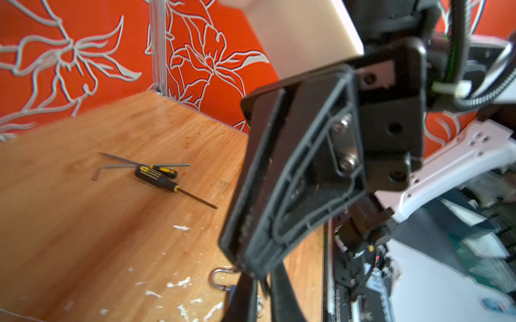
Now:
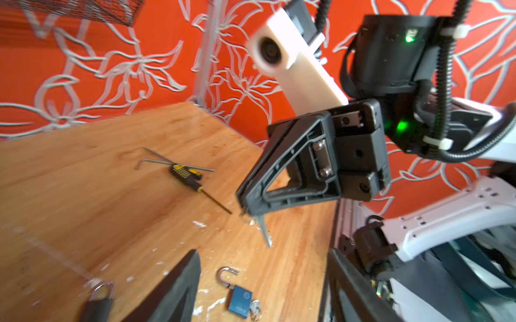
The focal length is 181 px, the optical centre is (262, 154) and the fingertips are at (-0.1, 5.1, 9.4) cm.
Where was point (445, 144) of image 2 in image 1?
[463, 89]
